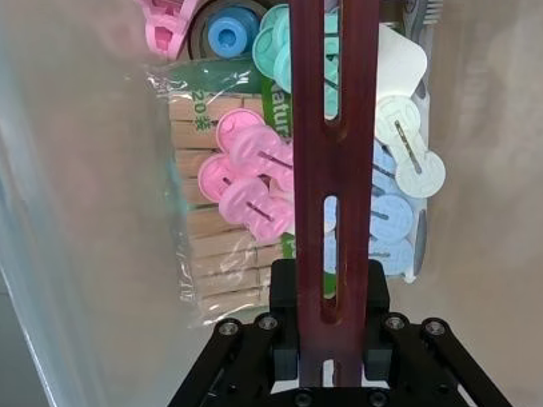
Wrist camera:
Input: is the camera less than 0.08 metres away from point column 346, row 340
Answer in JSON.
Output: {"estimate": false}
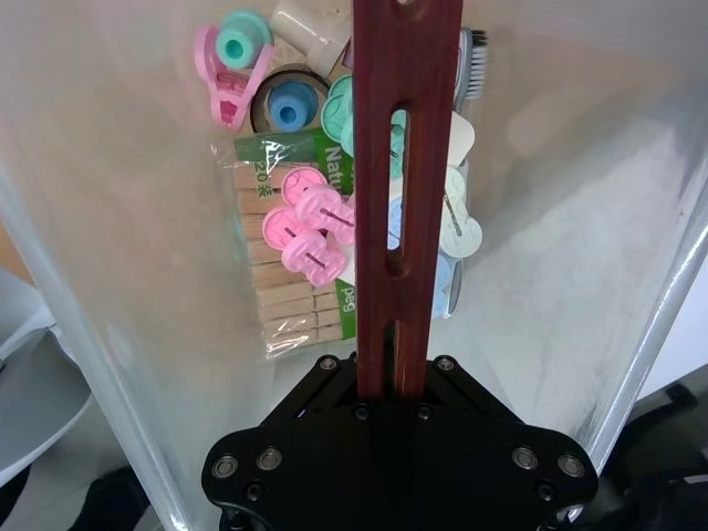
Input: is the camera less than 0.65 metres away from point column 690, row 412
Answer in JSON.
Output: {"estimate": false}
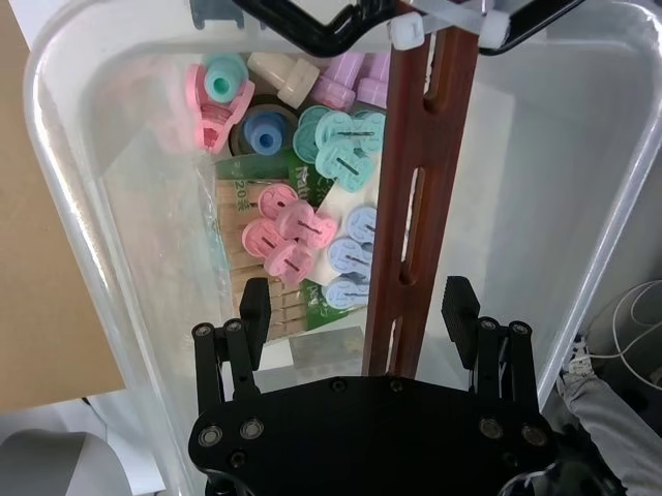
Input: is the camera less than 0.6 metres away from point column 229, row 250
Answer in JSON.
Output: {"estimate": true}
